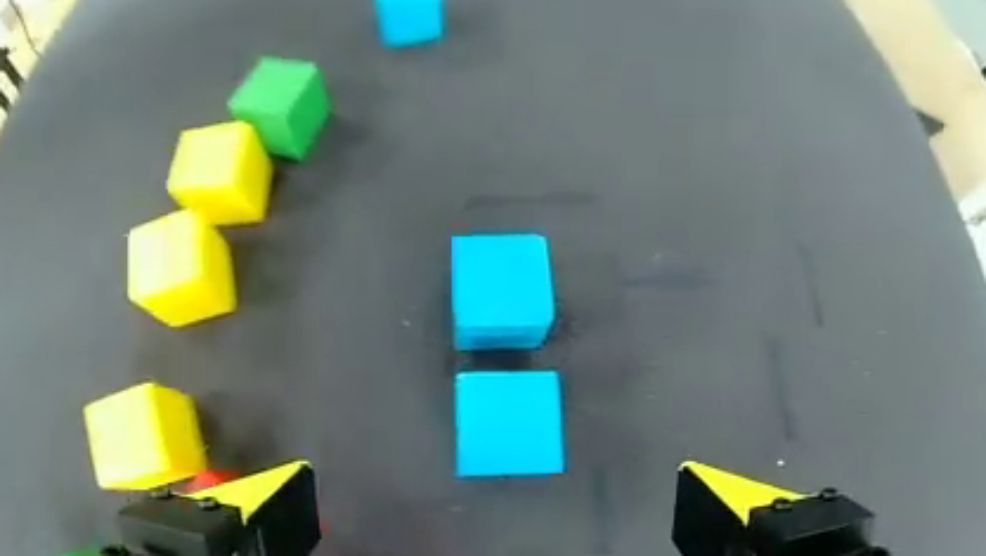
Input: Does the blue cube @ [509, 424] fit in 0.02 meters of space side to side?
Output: no
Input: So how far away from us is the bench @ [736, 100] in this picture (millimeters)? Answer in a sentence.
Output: In this image, the depth of the bench @ [736, 100] is roughly 238 millimeters.
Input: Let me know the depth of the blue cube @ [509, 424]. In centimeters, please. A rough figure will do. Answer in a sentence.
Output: The depth of the blue cube @ [509, 424] is 14 centimeters.
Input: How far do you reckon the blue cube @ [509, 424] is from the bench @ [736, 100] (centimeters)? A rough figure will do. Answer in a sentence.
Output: A straight line from the blue cube @ [509, 424] to the bench @ [736, 100] would be 21 centimeters long.
